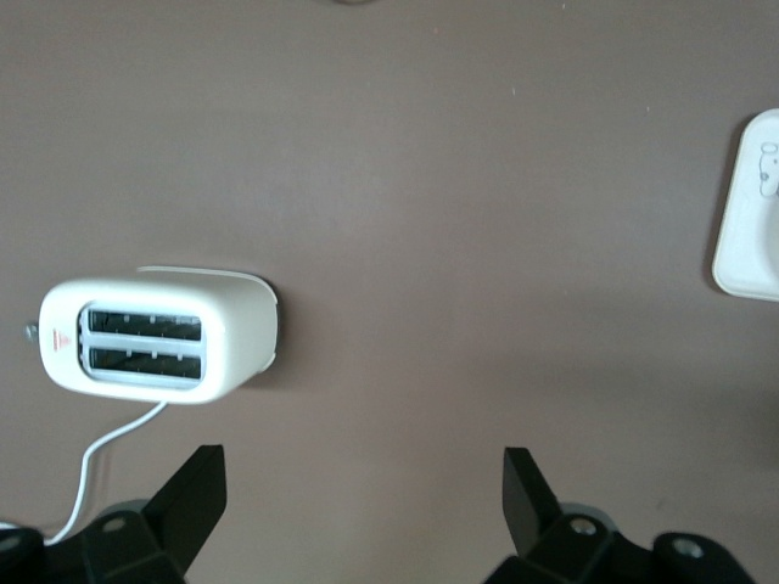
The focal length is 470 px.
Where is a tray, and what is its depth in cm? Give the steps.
Pixel: (749, 230)
Opposite edges: (744, 129), (744, 297)
Size in pixels = 297 − 129 = 168 px
Real size ≈ 20.2 cm
Depth = focal length × real size ÷ size in pixels = 470 × 20.2 ÷ 168 = 56.5 cm
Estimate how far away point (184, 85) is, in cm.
62.2
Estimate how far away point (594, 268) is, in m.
0.599
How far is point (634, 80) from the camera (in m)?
0.569
